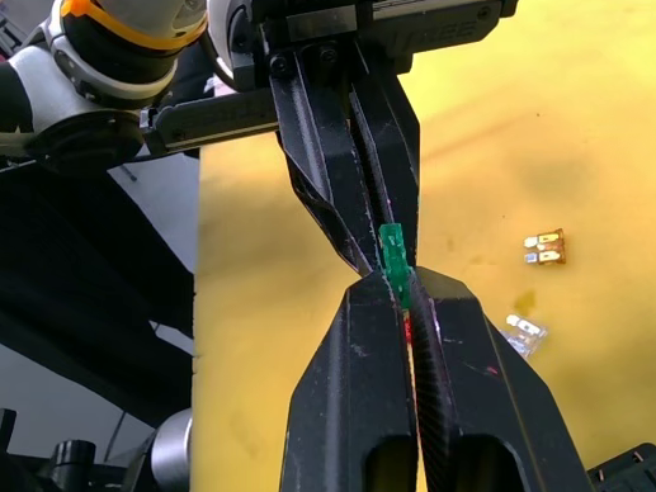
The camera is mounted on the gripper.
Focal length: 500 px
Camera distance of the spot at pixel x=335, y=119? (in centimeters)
12.9 cm
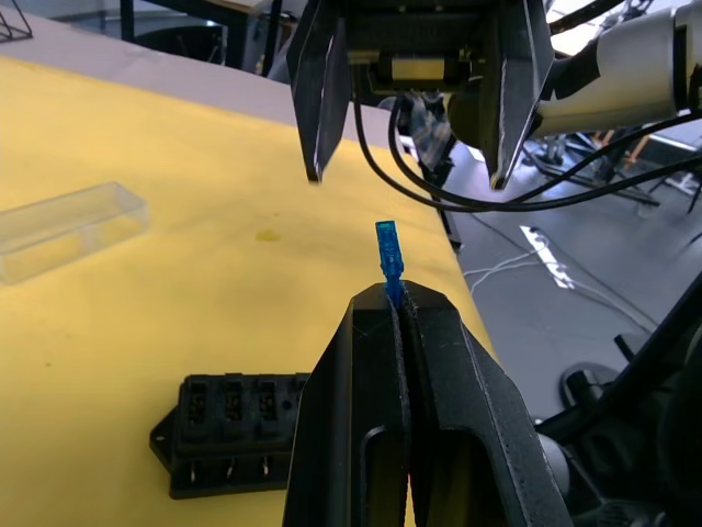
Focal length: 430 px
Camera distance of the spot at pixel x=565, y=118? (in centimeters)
27.2 cm
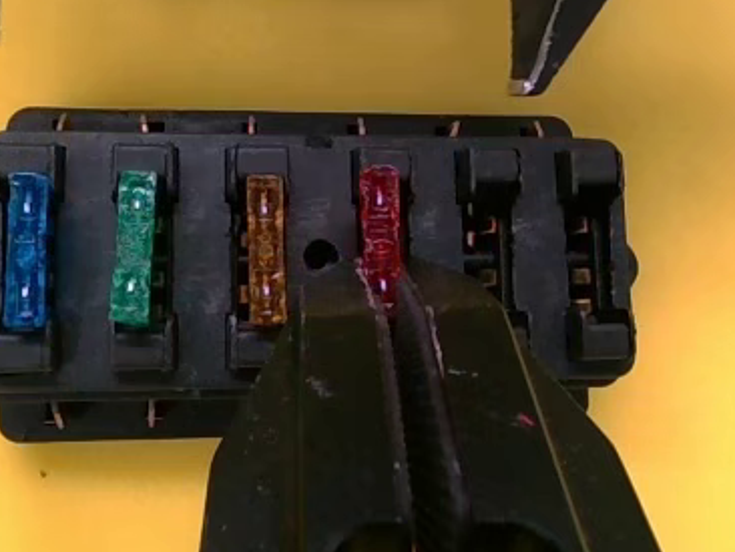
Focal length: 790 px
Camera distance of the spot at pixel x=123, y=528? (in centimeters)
12.5 cm
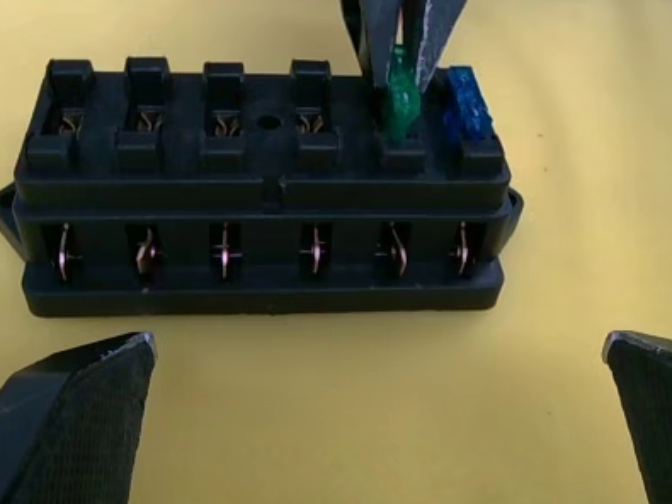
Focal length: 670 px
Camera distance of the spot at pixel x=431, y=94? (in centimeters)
14.1 cm
